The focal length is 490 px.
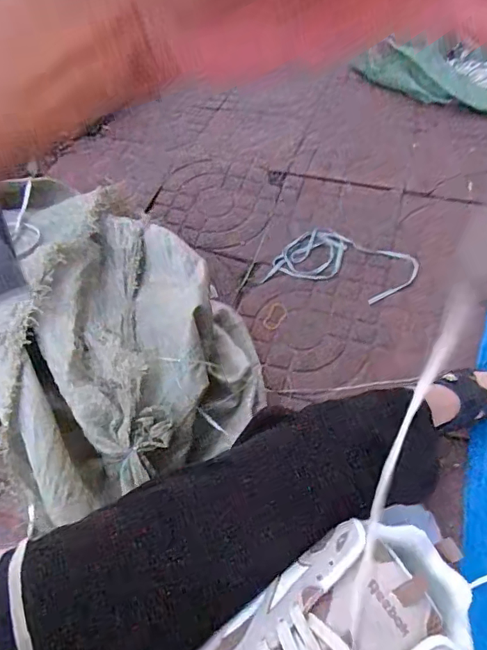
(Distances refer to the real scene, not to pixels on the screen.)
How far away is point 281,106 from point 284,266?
54.4 centimetres

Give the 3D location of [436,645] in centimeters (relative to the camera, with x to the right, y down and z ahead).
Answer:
(11.7, 19.4, 29.5)

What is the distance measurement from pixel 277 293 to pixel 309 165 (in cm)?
35.2

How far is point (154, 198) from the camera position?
1011mm

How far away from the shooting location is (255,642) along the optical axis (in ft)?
1.005

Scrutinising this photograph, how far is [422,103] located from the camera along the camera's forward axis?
1252 mm

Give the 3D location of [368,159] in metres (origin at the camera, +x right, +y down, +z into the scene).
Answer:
(0.279, -0.370, 1.089)

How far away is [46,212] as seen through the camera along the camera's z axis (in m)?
0.812

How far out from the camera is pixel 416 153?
1108 millimetres

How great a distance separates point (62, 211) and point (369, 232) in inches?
22.27

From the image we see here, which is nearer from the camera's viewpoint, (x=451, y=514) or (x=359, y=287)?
(x=451, y=514)

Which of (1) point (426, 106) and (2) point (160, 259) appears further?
(1) point (426, 106)

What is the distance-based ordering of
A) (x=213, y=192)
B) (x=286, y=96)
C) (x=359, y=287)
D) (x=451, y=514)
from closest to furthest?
(x=451, y=514) < (x=359, y=287) < (x=213, y=192) < (x=286, y=96)

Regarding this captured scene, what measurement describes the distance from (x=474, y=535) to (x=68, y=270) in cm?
66.8

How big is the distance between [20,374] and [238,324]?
337mm

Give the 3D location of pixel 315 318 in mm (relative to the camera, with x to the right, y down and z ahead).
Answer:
(127, -12, 864)

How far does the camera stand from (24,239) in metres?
0.765

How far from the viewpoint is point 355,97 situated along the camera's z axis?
128.6 centimetres

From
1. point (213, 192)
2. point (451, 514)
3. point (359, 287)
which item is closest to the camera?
point (451, 514)

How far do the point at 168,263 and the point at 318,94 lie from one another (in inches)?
30.13

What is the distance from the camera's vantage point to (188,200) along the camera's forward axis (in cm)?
103.1

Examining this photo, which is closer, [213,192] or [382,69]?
[213,192]

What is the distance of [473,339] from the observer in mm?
798
